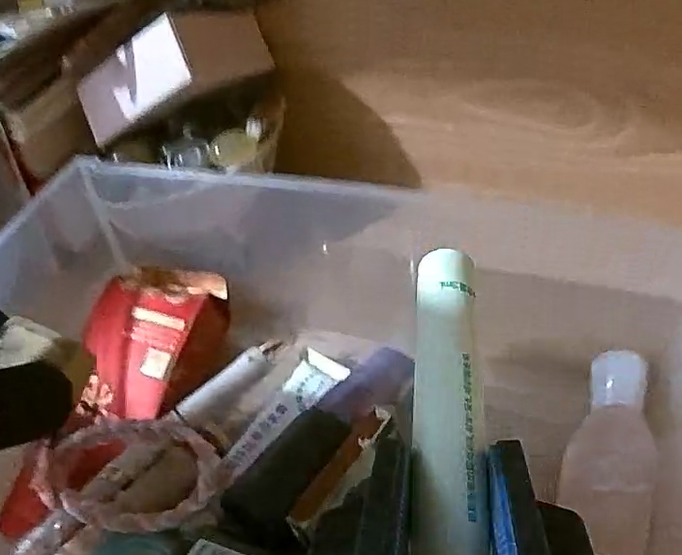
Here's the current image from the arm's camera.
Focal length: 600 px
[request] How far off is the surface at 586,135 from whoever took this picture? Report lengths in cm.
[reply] Approx. 26.0cm.
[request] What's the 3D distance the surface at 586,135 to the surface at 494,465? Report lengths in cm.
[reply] Approx. 20.5cm.
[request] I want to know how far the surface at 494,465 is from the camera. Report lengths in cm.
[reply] Approx. 10.6cm.
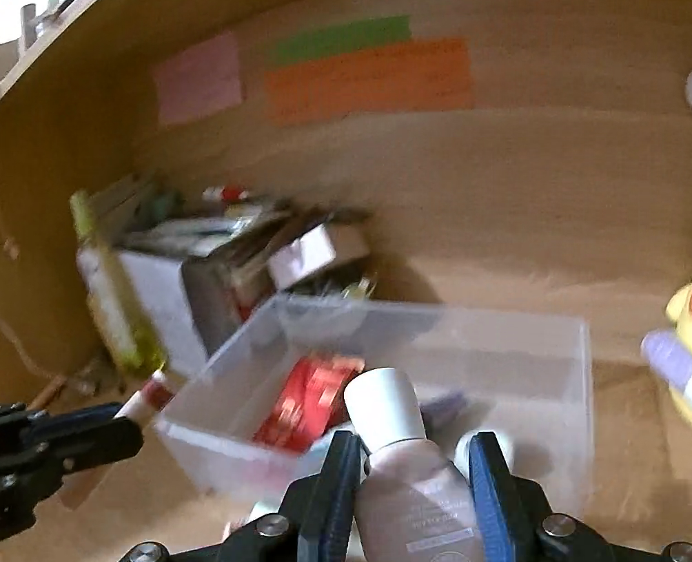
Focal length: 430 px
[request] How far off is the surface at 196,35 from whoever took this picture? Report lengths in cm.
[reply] Approx. 41.6cm.
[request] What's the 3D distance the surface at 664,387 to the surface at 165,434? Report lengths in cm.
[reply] Approx. 38.7cm.
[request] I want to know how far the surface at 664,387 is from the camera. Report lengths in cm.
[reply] Approx. 27.4cm.
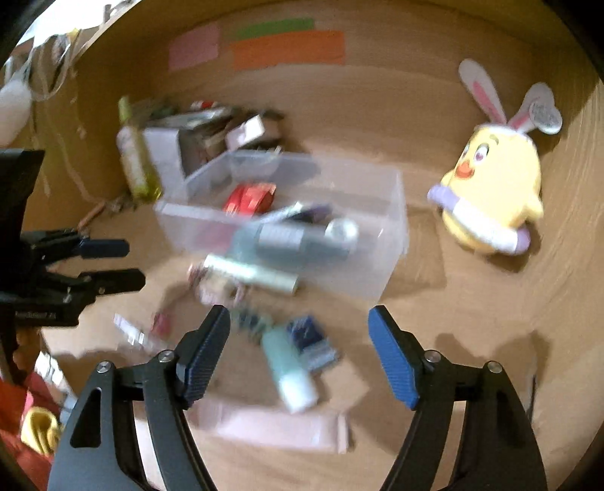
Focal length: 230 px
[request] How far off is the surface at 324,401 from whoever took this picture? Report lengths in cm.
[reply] Approx. 15.1cm.
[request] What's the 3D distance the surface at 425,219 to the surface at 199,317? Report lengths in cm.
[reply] Approx. 33.4cm.
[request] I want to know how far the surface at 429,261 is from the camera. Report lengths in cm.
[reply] Approx. 25.6cm.
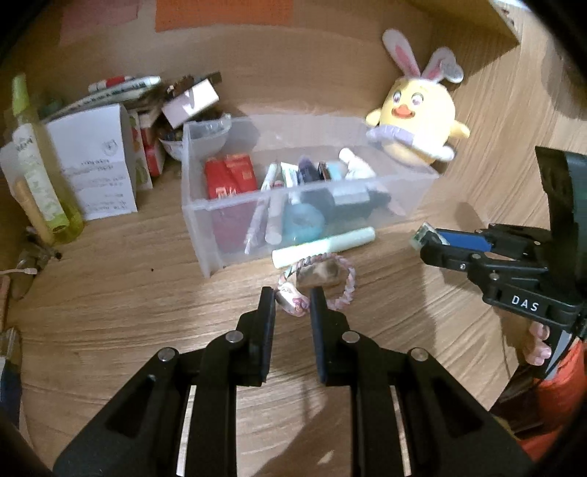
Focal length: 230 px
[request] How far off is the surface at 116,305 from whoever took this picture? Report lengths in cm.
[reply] Approx. 14.6cm.
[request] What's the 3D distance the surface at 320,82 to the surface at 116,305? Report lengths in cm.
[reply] Approx. 43.7cm.
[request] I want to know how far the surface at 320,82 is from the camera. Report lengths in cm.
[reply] Approx. 33.4cm.
